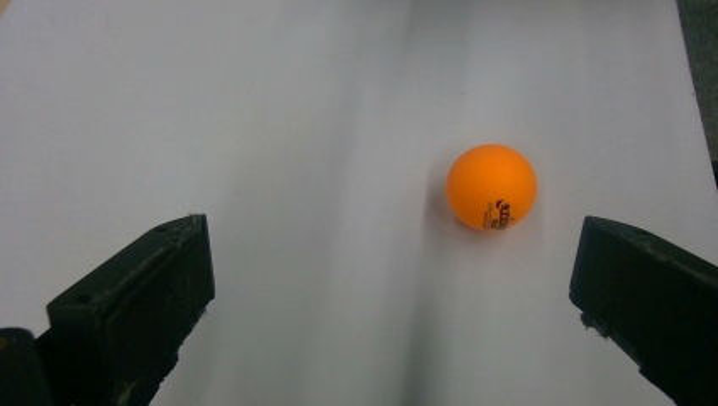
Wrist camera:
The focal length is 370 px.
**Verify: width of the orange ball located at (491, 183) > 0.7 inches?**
Yes.

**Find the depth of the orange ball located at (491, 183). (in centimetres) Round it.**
15 centimetres.

